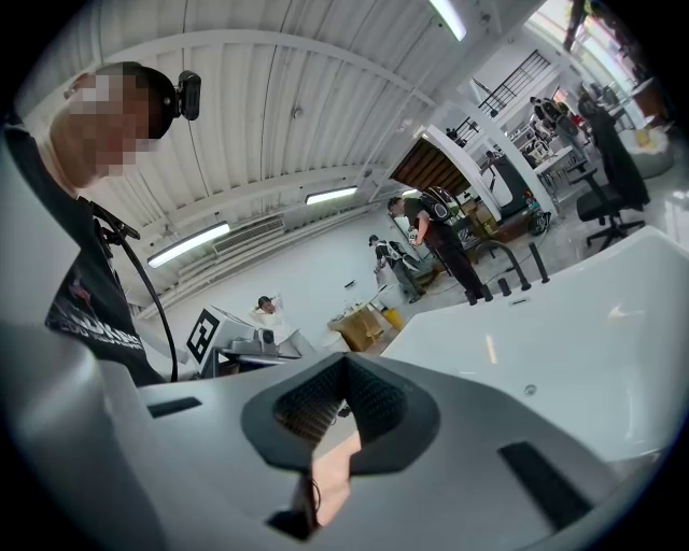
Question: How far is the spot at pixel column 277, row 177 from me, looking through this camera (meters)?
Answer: 1.97

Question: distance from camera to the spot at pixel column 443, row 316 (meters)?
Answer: 0.90

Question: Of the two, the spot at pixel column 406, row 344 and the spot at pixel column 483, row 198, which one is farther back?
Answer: spot at pixel column 483, row 198

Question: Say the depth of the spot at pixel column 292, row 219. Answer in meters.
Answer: 3.07

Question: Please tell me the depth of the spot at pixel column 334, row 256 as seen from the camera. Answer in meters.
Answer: 3.76

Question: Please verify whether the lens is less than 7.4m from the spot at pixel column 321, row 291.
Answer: Yes

